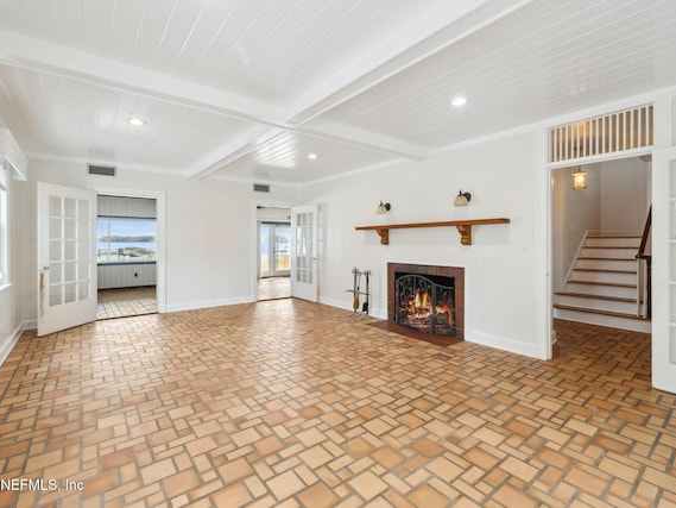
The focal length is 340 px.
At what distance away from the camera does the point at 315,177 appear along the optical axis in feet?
22.8

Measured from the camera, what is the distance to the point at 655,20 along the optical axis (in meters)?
2.05

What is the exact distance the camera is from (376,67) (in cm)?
229

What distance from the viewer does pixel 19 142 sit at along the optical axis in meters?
4.44

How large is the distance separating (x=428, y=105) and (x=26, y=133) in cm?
474

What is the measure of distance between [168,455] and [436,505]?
154cm

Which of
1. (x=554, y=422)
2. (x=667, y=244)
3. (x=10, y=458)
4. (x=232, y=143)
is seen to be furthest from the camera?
(x=232, y=143)

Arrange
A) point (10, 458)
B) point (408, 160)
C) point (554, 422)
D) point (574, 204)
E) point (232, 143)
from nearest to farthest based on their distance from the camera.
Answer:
point (10, 458) → point (554, 422) → point (232, 143) → point (408, 160) → point (574, 204)

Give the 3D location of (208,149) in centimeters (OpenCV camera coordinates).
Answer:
(-184, -148, 480)

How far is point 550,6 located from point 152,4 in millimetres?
2221

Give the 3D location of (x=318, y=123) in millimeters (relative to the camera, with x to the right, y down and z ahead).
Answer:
(-203, -1375, 3586)

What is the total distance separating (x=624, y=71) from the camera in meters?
2.67

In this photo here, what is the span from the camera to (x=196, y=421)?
2.41 m

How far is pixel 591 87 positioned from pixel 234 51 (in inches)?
115

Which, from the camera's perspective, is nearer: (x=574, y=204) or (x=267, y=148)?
(x=267, y=148)

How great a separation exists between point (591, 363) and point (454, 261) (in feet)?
5.95

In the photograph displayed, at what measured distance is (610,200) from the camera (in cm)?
750

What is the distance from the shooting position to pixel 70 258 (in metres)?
4.97

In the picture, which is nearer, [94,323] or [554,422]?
[554,422]

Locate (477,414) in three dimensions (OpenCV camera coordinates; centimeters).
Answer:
(103, 118, 254)

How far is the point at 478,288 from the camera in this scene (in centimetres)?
437

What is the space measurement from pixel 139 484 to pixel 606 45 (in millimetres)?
3869

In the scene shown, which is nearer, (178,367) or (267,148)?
(178,367)
